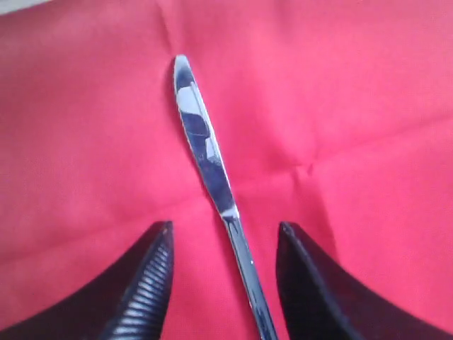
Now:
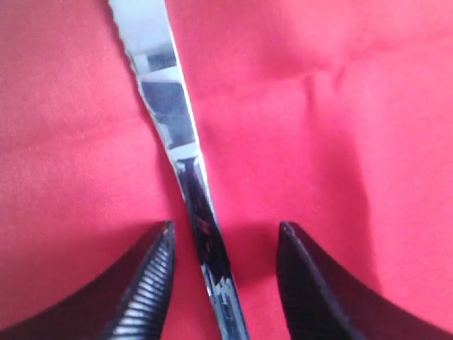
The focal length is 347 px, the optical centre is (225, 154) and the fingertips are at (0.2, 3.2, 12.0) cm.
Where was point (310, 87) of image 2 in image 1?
[295, 177]
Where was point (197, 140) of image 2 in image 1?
[236, 206]
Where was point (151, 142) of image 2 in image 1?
[210, 210]
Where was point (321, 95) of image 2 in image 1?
[301, 179]
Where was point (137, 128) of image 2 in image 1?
[202, 203]
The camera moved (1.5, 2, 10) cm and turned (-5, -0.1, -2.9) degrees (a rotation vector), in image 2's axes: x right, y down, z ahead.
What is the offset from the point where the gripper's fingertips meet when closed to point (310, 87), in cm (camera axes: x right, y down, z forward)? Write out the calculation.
Same point in image 1: (295, 177)
Lens distortion: small
Corrected for the turn = (295, 177) rotated by (5, 0.1, 2.9) degrees = (295, 150)
Disparity in y = 150 - 87 = 63 px
Pixels from centre = 150 - 154 = -4 px
Depth = (focal length × move down - pixels from centre × move ahead) / disparity = (347 × 2 - (-4) × 10) / 63 = (694 - (-40)) / 63 = 734 / 63 = 11.7 cm
Right of the camera = (x - centre x) × depth / focal length = (310 - 225) × 11.7 / 347 = 2.9 cm
Down from the camera = (y - centre y) × depth / focal length = (87 - 154) × 11.7 / 347 = -2.3 cm
Offset = (right, down, depth) - fingertips = (2.9, -2.3, 11.7) - (0.2, 3.2, 12.0) = (2.7, -5.5, -0.3) cm
Between the fingers? no
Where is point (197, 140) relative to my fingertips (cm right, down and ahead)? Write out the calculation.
Same point in image 1: (236, 206)
Lens distortion: small
Corrected for the turn = (236, 206) rotated by (5, 0.1, 2.9) degrees = (235, 176)
Disparity in x = 235 - 197 = 38 px
Pixels from centre = 235 - 225 = 10 px
Depth = (focal length × move right - pixels from centre × move ahead) / disparity = (347 × 1.5 - 10 × 10) / 38 = (520.5 - 100) / 38 = 420.5 / 38 = 11.1 cm
Right of the camera = (x - centre x) × depth / focal length = (197 - 225) × 11.1 / 347 = -0.9 cm
Down from the camera = (y - centre y) × depth / focal length = (140 - 154) × 11.1 / 347 = -0.4 cm
Offset = (right, down, depth) - fingertips = (-0.9, -0.4, 11.1) - (0.2, 3.2, 12.0) = (-1.1, -3.6, -0.9) cm
Between the fingers? no
